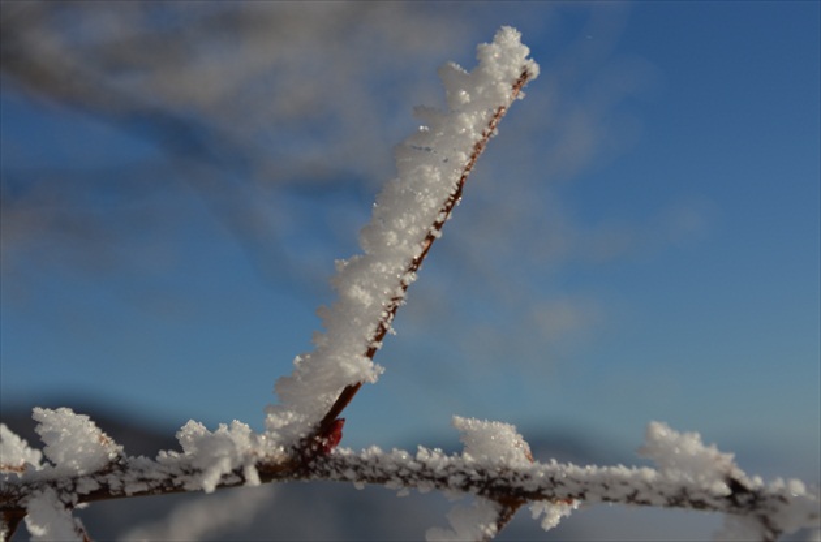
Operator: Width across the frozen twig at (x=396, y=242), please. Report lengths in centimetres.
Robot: 0.8 centimetres
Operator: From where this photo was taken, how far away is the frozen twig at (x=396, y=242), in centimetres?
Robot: 15.9 centimetres
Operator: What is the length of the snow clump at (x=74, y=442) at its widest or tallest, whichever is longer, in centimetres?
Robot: 1.3 centimetres
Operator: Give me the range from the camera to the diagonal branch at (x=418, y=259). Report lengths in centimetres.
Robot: 15.9 centimetres
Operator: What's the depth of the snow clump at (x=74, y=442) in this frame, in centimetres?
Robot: 17.4 centimetres
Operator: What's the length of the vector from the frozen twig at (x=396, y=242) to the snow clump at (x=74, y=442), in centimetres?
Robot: 5.4 centimetres
